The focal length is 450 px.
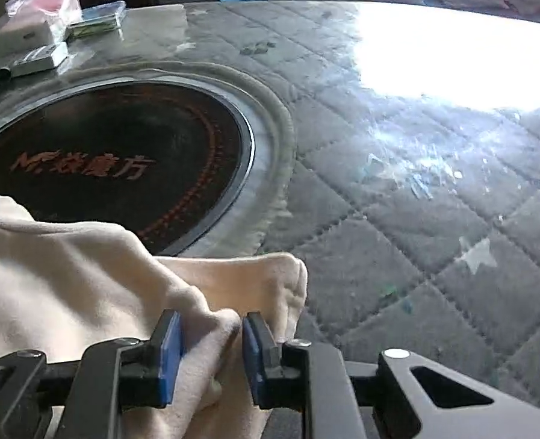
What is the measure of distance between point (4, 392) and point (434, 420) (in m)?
0.07

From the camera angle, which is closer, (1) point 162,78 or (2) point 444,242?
(2) point 444,242

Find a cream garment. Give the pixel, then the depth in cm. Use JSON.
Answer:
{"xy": [0, 280], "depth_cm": 16.7}

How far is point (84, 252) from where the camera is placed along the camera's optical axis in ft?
0.57

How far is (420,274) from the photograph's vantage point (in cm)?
19.4

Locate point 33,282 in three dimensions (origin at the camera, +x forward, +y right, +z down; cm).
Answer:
(16.9, -9.9, 2.7)

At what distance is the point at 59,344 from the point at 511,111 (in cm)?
32.5

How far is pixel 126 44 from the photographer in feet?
1.44

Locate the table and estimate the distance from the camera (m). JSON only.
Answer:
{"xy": [451, 220], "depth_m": 0.217}

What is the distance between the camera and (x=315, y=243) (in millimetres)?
211

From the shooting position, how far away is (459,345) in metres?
0.17

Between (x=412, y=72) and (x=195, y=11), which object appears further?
(x=195, y=11)

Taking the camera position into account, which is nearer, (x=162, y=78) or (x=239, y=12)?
(x=162, y=78)

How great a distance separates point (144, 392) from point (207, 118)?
9.79 inches

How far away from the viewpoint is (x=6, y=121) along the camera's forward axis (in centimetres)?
34.1

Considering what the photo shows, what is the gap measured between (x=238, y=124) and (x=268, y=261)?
0.15m

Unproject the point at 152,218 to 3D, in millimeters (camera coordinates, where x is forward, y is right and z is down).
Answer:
(240, -65, -1)

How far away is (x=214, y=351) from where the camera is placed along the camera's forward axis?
0.14 m

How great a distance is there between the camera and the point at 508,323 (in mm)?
170

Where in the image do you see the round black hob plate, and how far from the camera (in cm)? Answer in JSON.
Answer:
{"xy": [102, 159], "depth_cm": 28.5}
